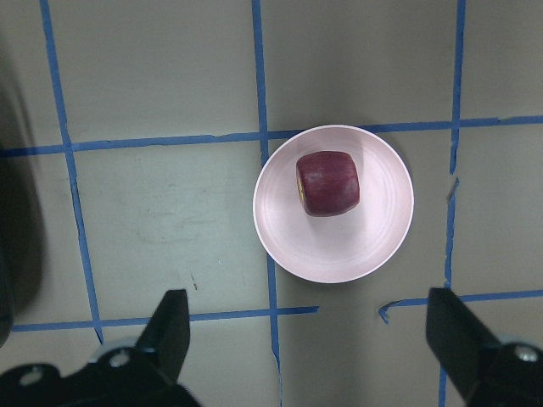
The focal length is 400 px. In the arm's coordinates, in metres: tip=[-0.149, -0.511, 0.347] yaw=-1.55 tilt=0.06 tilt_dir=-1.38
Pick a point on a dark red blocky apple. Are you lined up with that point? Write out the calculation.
Dark red blocky apple: at (327, 182)
Going straight down, the gripper lands at: (278, 179)
Gap right in the image ≈ 0.049 m
Gap up in the image ≈ 0.006 m
Image right, in the arm's axes = (cos(yaw), sin(yaw)) = (cos(-1.55), sin(-1.55)) = (0.021, -1.000)
Image up, in the arm's axes = (-sin(yaw), cos(yaw)) = (1.000, 0.021)
Move = gap right × image right + gap up × image up = 0.049 × (0.021, -1.000) + 0.006 × (1.000, 0.021) = (0.007, -0.049) m
Goal = tip + move = (-0.149, -0.511) + (0.007, -0.049) = (-0.142, -0.560) m
Distance to move = √(0.007² + (-0.049)²) = 0.049 m
Lined up (within 0.02 m)? 0.049 ≥ 0.02, so no
